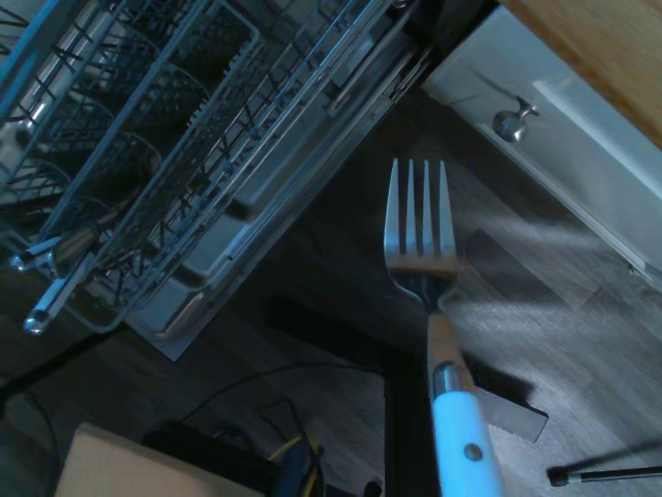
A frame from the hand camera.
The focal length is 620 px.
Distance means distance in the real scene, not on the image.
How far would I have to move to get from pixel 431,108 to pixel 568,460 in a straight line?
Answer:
about 2.6 feet
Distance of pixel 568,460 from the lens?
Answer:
about 4.4 feet
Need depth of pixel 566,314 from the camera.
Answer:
about 4.1 feet
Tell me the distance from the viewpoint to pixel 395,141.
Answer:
about 4.0 feet
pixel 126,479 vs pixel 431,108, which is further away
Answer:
pixel 431,108
